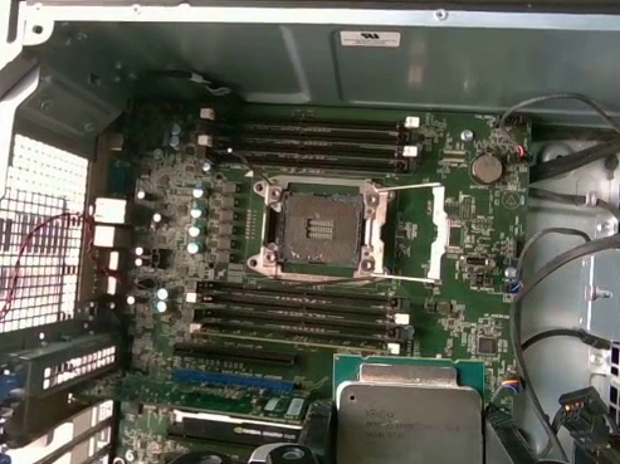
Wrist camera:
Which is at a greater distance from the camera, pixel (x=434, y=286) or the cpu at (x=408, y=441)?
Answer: Pixel (x=434, y=286) is deeper.
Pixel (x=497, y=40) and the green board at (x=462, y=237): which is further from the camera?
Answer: The green board at (x=462, y=237) is further.
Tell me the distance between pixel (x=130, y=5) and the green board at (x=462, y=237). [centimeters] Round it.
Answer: Roughly 25 centimetres.
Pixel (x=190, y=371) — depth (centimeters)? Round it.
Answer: Its depth is about 36 centimetres.
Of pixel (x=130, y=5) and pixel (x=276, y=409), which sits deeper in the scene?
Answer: Pixel (x=276, y=409), it's more distant.
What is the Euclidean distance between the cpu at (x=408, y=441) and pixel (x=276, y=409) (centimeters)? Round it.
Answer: About 17 centimetres apart.
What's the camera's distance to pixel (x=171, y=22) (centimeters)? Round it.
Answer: Around 23 centimetres.
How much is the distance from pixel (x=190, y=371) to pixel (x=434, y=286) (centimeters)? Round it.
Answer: I'd say 19 centimetres.
